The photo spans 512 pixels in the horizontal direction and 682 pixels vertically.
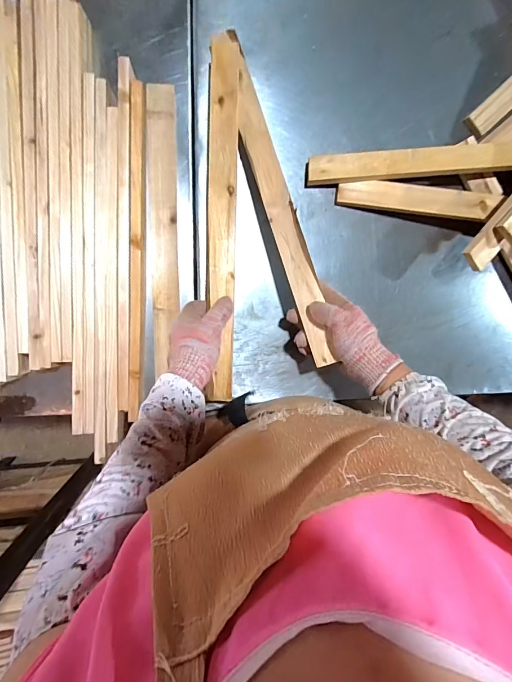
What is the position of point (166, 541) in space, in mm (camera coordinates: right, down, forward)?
(-51, 114, 200)

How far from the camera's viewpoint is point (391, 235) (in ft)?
1.924

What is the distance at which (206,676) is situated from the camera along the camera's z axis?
0.141 m

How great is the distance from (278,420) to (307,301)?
230 millimetres

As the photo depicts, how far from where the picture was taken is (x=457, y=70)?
1.936ft

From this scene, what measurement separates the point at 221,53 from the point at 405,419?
546 mm

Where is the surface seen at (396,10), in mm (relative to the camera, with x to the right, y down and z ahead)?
(224, -529, 565)

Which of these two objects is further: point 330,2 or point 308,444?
point 330,2

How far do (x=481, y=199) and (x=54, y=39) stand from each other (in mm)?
647

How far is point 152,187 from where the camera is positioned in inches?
20.27

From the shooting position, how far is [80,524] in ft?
1.079

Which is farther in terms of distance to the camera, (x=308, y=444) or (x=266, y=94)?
(x=266, y=94)

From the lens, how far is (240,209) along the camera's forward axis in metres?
0.551

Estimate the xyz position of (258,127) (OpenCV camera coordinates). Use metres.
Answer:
(0.004, -0.306, 0.505)

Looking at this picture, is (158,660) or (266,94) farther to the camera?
(266,94)

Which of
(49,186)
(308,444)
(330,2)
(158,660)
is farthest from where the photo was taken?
(330,2)

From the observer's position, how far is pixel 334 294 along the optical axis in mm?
504

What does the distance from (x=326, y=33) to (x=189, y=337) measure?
1.706 feet

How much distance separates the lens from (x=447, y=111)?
589mm

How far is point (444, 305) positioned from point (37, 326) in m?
0.640

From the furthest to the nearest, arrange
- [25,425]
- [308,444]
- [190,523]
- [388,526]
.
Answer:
[25,425] → [308,444] → [190,523] → [388,526]

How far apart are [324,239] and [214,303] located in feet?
0.716

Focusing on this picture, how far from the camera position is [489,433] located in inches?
14.44
